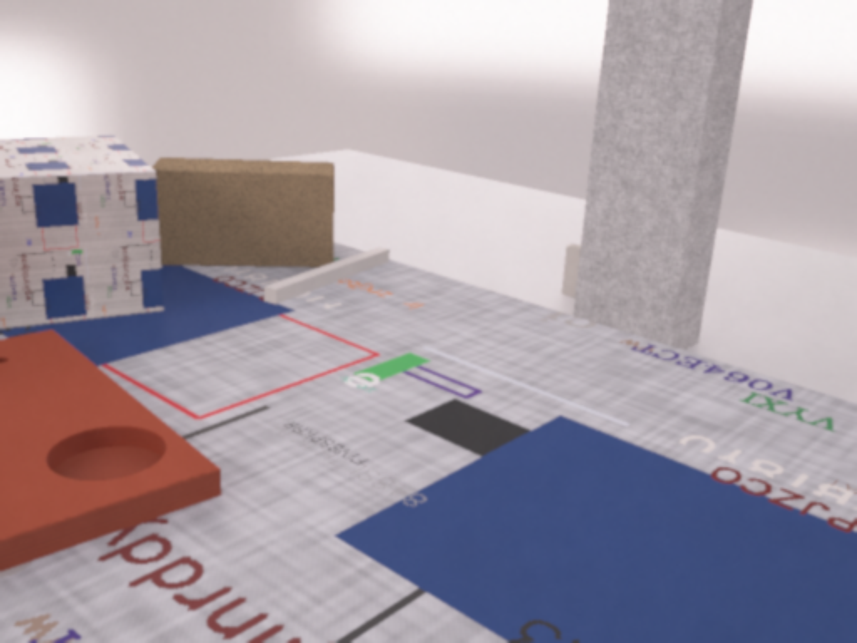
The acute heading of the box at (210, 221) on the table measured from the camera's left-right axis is 6°.
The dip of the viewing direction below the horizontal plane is 20°.
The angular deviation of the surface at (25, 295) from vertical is 0°.
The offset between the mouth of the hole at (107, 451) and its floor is 1.0 cm.
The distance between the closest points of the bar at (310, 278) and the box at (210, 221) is 1.2 cm.
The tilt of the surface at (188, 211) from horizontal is 90°.
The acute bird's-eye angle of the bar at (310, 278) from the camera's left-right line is 58°.
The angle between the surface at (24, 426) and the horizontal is 0°.
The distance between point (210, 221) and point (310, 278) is 10.0 cm.
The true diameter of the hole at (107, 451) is 5.0 cm.
